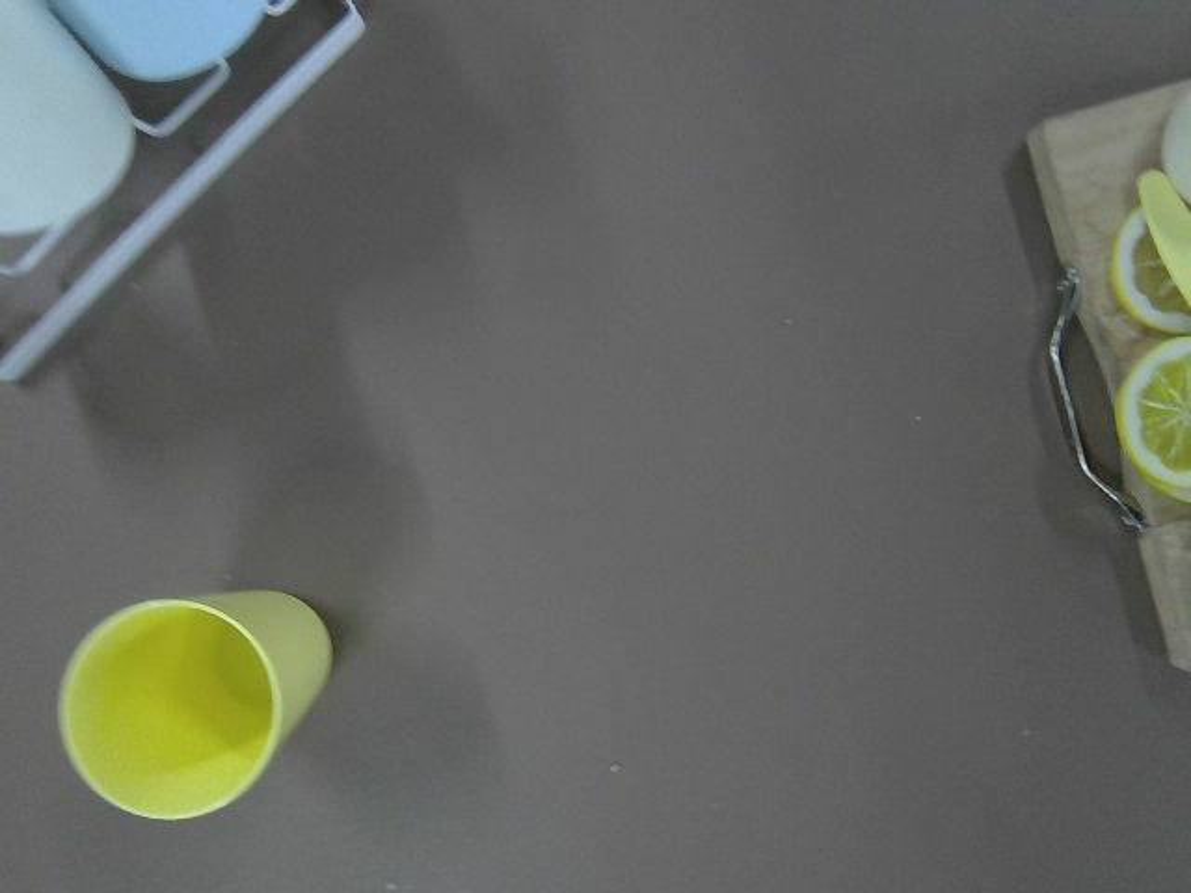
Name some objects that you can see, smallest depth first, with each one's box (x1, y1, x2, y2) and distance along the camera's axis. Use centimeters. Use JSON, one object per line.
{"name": "white round object", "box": [0, 0, 134, 236], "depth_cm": 28.4}
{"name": "white round object", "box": [1161, 91, 1191, 201], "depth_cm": 33.2}
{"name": "yellow cup", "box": [60, 590, 331, 819], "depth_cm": 34.4}
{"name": "lemon slice", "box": [1111, 210, 1191, 335], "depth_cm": 34.6}
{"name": "wooden cutting board", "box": [1027, 80, 1191, 672], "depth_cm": 35.1}
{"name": "white metal rack", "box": [0, 0, 365, 383], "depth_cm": 37.9}

